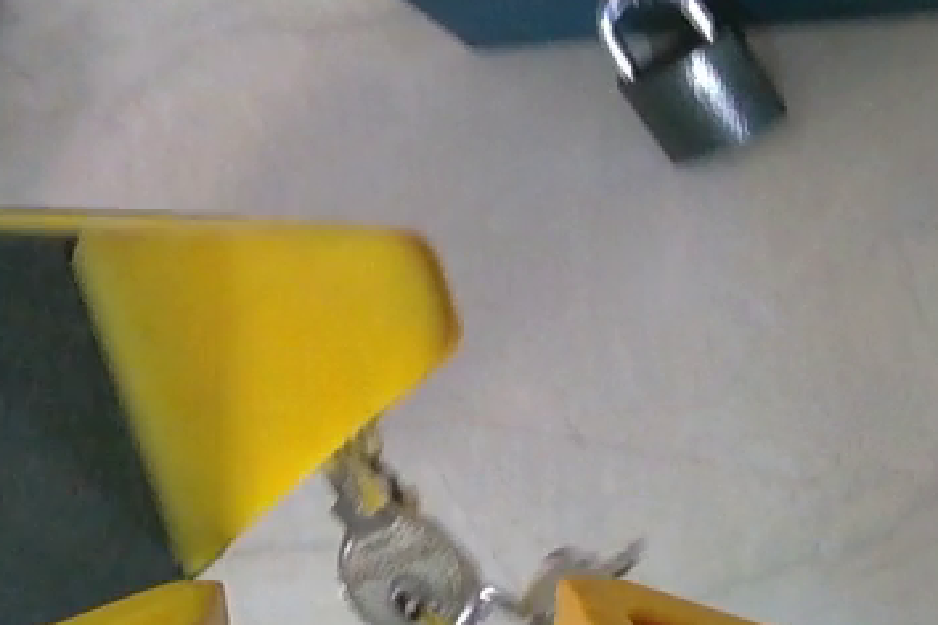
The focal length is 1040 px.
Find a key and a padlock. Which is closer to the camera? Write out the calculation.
Key: at (409, 583), depth ≈ 12.0 cm
Padlock: at (690, 83), depth ≈ 25.5 cm
Depths: 12.0 < 25.5
Closer: key
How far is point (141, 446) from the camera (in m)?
0.10
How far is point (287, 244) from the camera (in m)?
0.11
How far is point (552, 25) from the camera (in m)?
0.30
